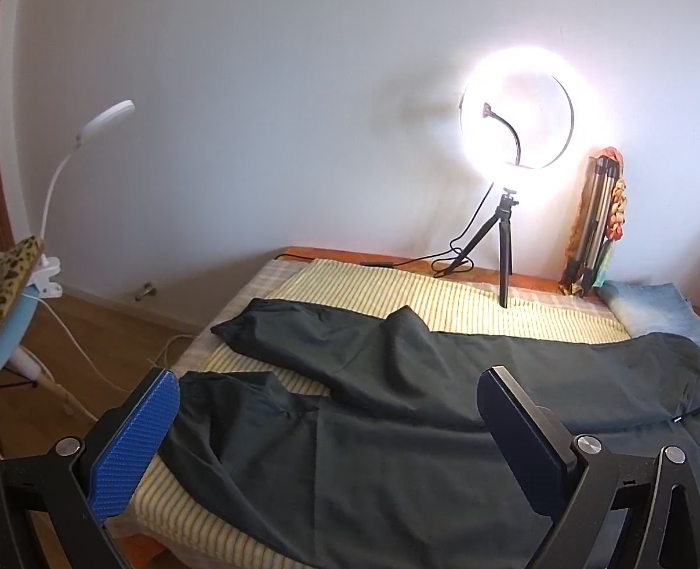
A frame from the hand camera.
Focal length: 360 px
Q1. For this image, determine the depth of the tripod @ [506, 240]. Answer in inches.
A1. 24.8

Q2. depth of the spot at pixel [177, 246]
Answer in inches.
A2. 36.3

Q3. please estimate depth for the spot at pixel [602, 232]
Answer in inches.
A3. 23.9

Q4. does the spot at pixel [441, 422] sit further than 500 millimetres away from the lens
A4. No.

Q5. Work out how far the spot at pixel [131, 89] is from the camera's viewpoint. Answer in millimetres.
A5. 723

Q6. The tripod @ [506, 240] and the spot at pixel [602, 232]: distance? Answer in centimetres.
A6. 23.5

